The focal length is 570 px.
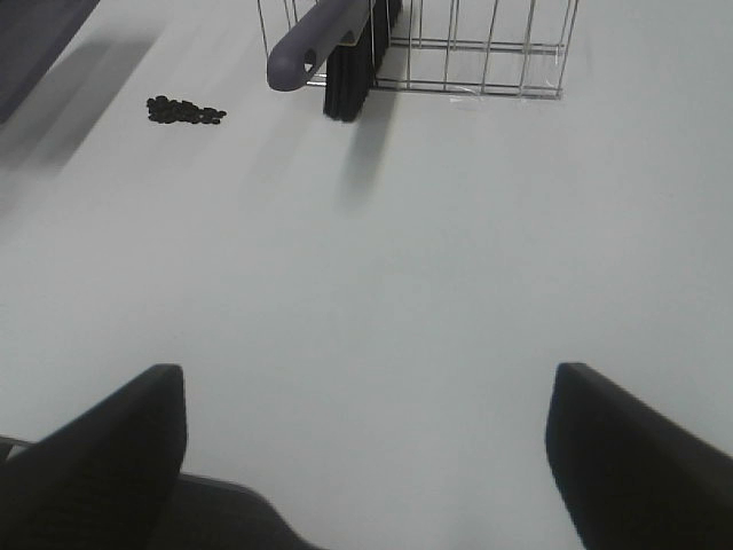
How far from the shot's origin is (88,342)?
412 mm

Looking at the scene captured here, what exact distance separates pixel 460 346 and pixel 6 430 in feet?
0.994

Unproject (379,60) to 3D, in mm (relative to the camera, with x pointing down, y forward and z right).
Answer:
(-201, 594, 13)

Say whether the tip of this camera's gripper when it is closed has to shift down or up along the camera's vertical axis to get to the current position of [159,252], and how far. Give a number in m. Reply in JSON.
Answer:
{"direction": "up", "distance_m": 0.033}

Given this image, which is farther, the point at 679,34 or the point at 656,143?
the point at 679,34

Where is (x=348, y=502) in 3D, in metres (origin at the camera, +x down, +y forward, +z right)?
(0.144, 0.336, -0.011)

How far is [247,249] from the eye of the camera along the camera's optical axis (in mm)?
458

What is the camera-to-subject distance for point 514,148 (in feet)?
1.703

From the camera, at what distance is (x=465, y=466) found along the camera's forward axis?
1.132 feet

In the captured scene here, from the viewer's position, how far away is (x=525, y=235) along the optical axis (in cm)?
45.4

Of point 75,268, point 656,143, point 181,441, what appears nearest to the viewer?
point 181,441

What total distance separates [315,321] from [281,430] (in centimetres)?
8.1

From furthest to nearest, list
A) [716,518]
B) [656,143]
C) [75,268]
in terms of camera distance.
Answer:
[656,143]
[75,268]
[716,518]

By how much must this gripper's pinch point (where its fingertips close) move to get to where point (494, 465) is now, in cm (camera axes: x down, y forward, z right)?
(9.5, 22.4, 7.6)

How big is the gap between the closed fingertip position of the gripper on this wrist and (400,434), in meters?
0.252

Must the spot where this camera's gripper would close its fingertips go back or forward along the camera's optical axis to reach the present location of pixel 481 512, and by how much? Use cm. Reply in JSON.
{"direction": "forward", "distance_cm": 20.9}

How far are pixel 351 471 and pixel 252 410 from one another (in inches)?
2.99

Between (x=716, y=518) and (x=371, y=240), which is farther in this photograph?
(x=371, y=240)

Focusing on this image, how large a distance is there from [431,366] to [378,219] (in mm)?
139

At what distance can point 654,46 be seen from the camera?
0.608 metres

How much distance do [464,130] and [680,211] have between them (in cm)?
19.5

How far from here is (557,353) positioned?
15.27 inches

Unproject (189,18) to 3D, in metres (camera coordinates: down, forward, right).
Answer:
(-0.278, 0.681, -0.209)

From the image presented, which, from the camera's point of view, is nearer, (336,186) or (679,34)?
(336,186)

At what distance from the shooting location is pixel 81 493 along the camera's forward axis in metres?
0.079

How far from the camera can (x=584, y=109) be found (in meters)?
0.548

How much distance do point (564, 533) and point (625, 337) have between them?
5.47 inches
